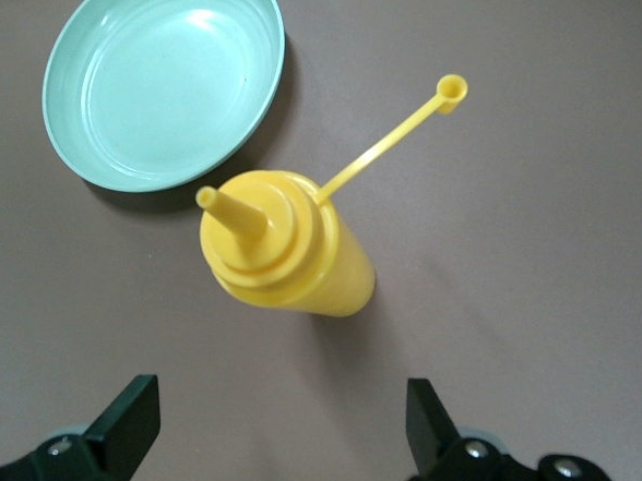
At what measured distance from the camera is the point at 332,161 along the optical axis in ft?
0.95

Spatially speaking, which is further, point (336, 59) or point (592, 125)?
point (336, 59)

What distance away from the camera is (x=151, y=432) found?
0.14 m

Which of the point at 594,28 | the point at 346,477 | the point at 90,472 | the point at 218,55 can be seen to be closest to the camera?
the point at 90,472

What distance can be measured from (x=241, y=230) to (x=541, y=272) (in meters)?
0.20

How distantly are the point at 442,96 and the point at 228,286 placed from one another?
94mm

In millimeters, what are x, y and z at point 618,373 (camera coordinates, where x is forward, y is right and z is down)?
(230, 161, 72)

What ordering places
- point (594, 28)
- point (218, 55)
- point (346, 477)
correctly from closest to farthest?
1. point (346, 477)
2. point (594, 28)
3. point (218, 55)

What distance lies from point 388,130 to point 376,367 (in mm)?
155

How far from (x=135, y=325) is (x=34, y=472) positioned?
0.21 m

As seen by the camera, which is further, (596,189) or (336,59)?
(336,59)

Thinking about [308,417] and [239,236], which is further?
[308,417]

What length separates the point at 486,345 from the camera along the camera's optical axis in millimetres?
246

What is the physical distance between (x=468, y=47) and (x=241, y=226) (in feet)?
0.81

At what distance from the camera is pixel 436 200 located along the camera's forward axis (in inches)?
10.64

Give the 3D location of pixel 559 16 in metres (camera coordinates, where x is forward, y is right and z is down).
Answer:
(0.279, 0.159, -0.149)

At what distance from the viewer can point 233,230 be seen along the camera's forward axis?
0.12 metres

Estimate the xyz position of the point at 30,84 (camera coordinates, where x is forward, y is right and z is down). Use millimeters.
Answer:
(366, -258, -139)

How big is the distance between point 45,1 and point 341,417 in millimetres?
445

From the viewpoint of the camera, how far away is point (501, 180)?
0.27 meters

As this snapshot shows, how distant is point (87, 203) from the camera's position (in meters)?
0.33

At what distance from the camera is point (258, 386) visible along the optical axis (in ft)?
0.88

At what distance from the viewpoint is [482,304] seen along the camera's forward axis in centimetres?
25.1
